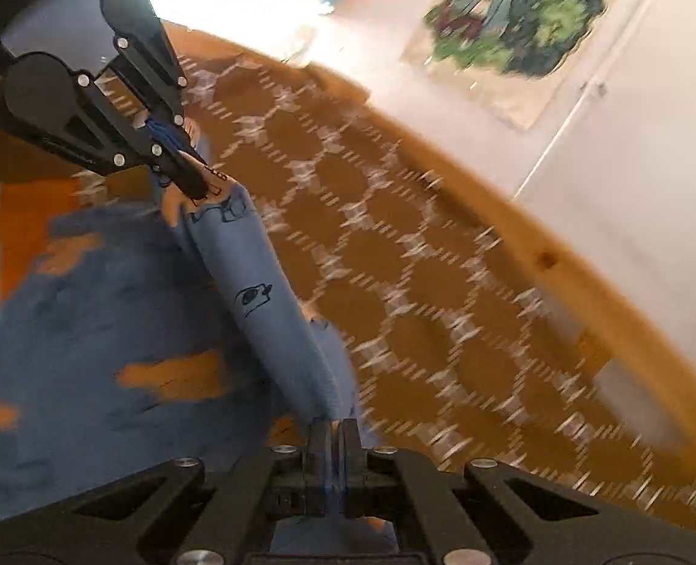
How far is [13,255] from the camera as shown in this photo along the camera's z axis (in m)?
0.260

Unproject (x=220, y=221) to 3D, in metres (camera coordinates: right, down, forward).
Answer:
(-0.073, -0.036, 0.254)

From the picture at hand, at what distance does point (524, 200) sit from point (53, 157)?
0.553 m

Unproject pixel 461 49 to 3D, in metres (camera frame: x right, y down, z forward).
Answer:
(0.178, -0.368, 0.629)

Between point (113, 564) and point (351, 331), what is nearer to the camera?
point (113, 564)

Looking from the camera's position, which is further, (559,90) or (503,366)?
(559,90)

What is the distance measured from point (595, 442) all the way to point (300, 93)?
0.501 metres

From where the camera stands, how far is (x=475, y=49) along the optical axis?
2.015 feet

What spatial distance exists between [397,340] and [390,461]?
0.327 metres

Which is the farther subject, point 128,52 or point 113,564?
point 128,52

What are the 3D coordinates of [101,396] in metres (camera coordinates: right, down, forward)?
(-0.156, 0.070, 0.249)

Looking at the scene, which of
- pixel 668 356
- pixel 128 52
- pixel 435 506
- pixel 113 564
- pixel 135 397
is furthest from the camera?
pixel 668 356

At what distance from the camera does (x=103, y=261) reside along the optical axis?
29.8 cm

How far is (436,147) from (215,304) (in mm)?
454

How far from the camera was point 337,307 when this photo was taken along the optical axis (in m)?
0.407

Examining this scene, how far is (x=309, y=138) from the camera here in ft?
1.596

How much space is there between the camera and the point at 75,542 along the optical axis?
49mm

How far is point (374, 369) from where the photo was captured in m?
0.384

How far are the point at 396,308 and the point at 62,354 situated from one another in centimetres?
30.2

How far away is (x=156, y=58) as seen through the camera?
22.9 cm

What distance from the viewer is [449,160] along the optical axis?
1.927 ft

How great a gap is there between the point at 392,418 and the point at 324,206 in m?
0.228

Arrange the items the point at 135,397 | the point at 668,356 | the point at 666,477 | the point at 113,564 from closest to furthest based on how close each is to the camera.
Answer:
the point at 113,564, the point at 135,397, the point at 666,477, the point at 668,356
